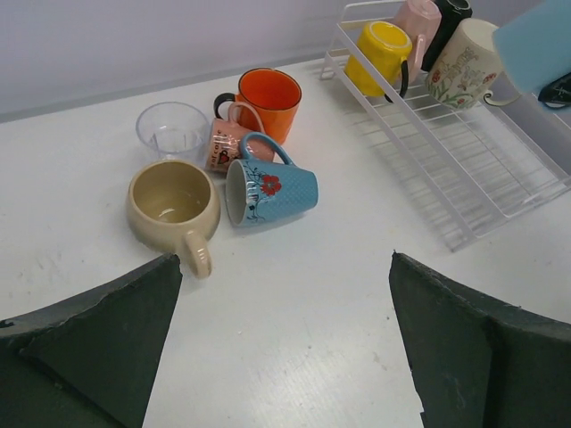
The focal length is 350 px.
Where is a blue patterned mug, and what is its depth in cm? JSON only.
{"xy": [266, 192], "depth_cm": 40.5}
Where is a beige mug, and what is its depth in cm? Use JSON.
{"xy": [173, 200], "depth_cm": 42.1}
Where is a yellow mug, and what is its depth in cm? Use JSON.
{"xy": [385, 45], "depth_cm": 51.8}
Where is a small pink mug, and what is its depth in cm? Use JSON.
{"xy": [227, 134], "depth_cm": 44.6}
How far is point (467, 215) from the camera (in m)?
0.56
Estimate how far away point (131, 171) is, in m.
0.47
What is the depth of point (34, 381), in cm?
6.4
